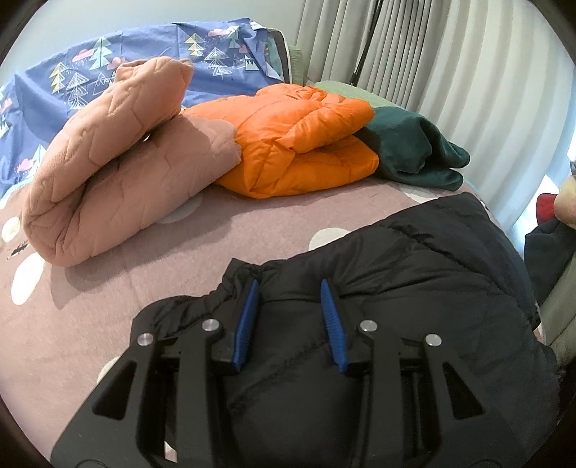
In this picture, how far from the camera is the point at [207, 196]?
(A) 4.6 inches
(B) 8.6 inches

(B) 8.6 inches

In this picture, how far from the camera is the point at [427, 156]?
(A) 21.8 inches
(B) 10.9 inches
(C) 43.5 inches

(B) 10.9 inches

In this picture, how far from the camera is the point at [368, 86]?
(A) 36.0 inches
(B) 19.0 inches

(A) 36.0 inches

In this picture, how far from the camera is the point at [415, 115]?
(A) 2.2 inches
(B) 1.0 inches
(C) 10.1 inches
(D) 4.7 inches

(C) 10.1 inches

